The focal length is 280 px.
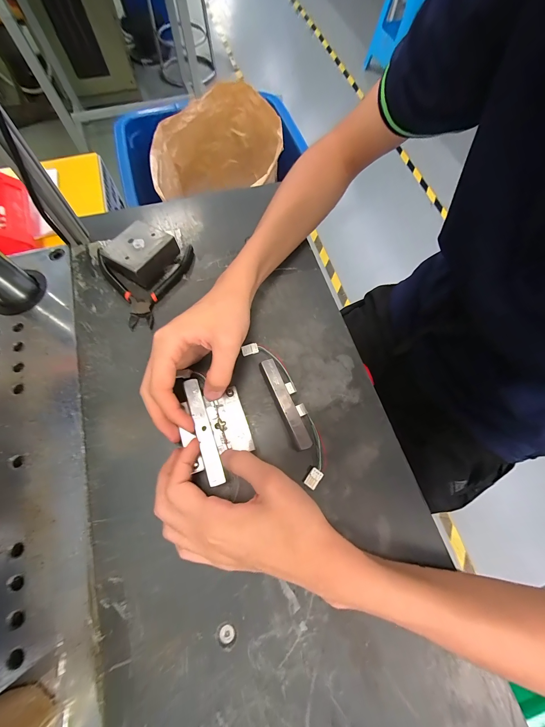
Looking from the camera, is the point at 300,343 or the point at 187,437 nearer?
the point at 187,437

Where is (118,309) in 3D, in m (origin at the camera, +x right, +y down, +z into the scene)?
(-0.178, -0.062, 0.325)

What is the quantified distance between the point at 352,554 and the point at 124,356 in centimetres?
28.0

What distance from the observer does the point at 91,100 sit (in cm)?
198.0

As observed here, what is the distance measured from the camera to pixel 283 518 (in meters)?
0.198

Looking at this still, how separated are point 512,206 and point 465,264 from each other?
0.330 feet

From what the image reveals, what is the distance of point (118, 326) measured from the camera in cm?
31.5

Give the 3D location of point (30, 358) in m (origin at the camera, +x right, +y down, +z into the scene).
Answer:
(-0.260, -0.005, 0.303)

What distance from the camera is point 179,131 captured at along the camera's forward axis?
70.7 centimetres

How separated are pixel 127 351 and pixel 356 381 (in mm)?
251

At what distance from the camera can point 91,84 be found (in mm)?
1895

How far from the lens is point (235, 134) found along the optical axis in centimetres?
84.4

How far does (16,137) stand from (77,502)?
1.065ft

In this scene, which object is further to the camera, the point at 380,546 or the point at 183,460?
the point at 380,546

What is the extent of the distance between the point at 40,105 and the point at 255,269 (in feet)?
8.381

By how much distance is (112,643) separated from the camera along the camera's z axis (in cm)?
21.9

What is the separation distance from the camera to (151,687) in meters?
0.211

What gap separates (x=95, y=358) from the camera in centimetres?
30.1

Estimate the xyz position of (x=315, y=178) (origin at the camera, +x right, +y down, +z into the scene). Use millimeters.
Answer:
(50, -213, 323)

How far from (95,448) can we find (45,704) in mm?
174

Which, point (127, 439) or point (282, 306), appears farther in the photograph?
point (282, 306)
